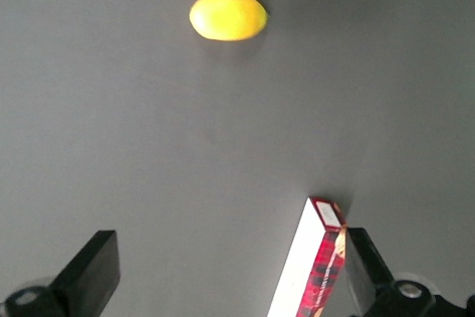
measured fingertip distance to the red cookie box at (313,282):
37.5 centimeters
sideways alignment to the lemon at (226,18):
left: 1.9 centimeters
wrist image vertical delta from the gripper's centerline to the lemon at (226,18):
up: 10.1 centimeters
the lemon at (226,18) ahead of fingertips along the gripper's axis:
28.0 centimeters
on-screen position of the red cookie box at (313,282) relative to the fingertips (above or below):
below
